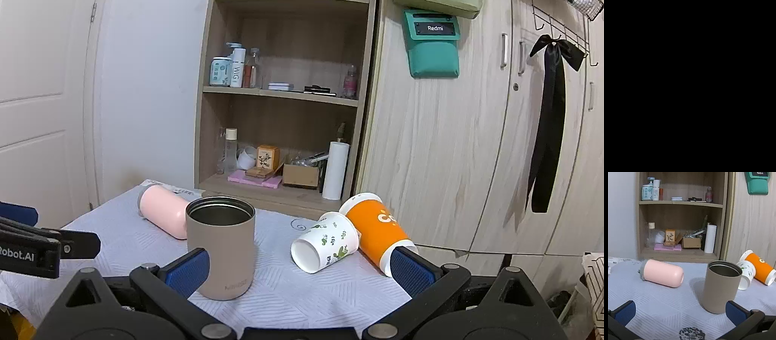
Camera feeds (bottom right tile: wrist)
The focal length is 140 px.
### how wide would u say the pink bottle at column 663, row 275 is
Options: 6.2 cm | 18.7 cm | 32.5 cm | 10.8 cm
6.2 cm

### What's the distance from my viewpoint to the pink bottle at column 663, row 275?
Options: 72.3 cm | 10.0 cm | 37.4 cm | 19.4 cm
37.4 cm

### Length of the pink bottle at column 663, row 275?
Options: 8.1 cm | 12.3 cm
12.3 cm

